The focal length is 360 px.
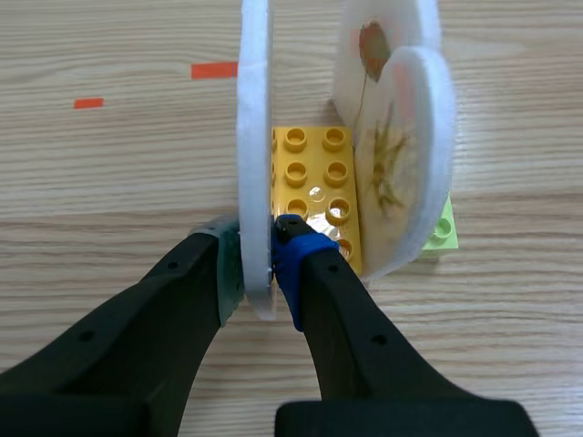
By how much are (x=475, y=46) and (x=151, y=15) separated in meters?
0.18

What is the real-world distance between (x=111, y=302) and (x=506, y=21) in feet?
0.78

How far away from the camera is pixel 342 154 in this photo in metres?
0.14

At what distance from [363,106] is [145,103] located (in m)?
0.12

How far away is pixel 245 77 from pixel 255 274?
1.78 inches

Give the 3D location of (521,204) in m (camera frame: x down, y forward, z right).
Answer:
(-0.006, 0.167, 0.106)

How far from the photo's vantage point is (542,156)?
0.573 feet

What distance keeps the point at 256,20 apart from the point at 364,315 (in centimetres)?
6.7

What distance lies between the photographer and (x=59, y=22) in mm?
200

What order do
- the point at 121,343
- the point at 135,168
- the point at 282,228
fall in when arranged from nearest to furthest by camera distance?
the point at 121,343 → the point at 282,228 → the point at 135,168

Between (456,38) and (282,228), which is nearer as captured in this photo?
(282,228)

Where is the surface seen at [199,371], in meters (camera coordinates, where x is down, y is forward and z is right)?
(0.064, 0.146, -0.040)

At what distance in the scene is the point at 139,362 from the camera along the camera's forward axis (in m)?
0.07

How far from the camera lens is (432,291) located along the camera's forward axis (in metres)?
0.16

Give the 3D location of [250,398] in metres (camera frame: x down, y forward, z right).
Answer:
(0.074, 0.143, -0.019)

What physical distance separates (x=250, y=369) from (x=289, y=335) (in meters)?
0.02

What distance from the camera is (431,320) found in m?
0.15

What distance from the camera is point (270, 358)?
0.15m

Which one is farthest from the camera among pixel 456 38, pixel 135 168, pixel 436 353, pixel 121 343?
pixel 456 38

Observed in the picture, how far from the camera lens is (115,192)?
0.17m

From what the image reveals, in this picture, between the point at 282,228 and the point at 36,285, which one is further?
the point at 36,285

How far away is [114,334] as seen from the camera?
0.06 metres

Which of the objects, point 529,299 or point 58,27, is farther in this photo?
point 58,27
